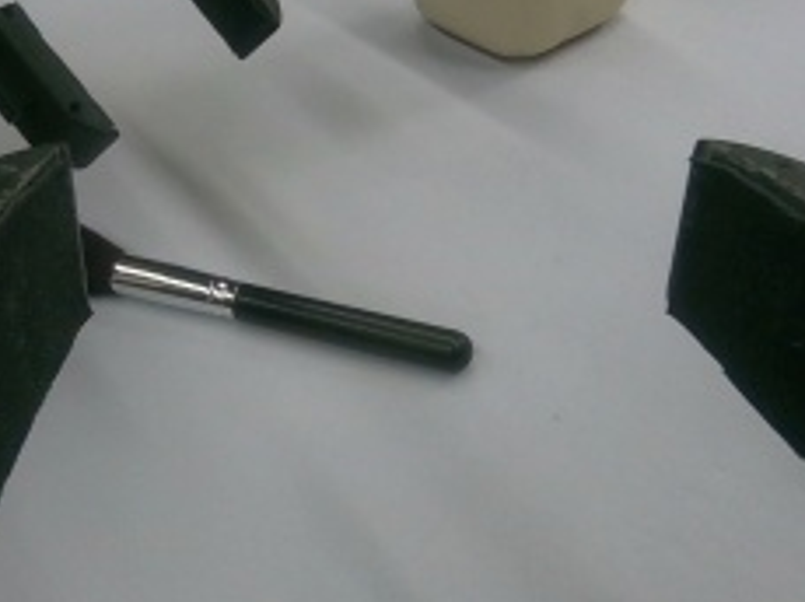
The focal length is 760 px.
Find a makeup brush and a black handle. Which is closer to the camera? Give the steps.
Makeup brush: at (127, 274), depth ~ 25.3 cm
Black handle: at (414, 341), depth ~ 21.9 cm
Comparison: 21.9 < 25.3
Answer: black handle
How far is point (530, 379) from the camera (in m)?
0.21
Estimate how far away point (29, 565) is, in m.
0.19
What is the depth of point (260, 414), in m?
0.22
